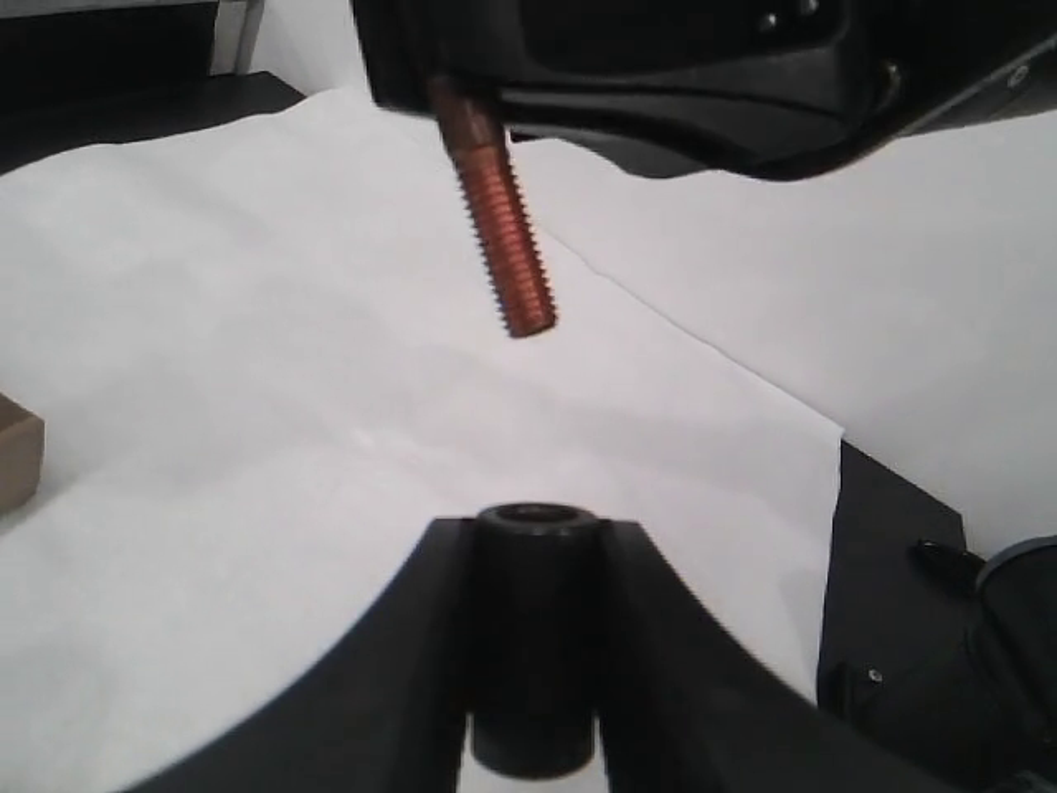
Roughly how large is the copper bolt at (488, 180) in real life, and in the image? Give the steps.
True span ≈ 3.7 cm
Edges: (456, 84), (540, 333)
Apparent span = √((540 - 456)² + (333 - 84)²) = 263 px
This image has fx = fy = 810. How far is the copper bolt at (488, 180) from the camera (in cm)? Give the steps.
Distance from the camera = focal length · true span / apparent span = 810 · 3.7 / 263 = 11.4 cm
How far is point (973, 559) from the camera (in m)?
0.64
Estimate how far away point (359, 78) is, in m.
0.77
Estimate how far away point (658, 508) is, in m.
0.55
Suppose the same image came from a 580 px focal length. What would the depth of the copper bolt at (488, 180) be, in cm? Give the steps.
Distance from the camera = focal length · true span / apparent span = 580 · 3.7 / 263 = 8.2 cm
